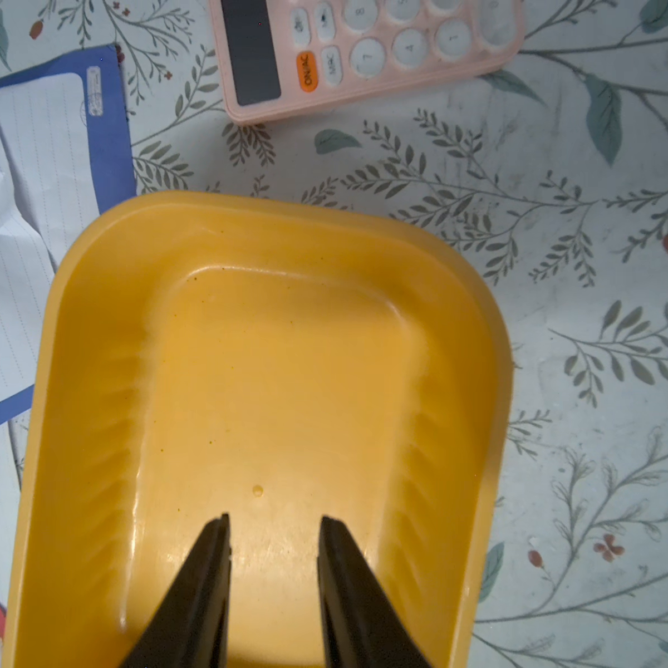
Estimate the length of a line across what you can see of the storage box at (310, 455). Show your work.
Real size ≈ 16.6 cm
Opposite edges: (30, 421), (498, 478)
Size in the image = √((498 - 30)² + (478 - 421)²) = 471 px
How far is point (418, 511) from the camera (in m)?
0.165
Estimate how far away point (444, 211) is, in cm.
18.4
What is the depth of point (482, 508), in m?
0.122
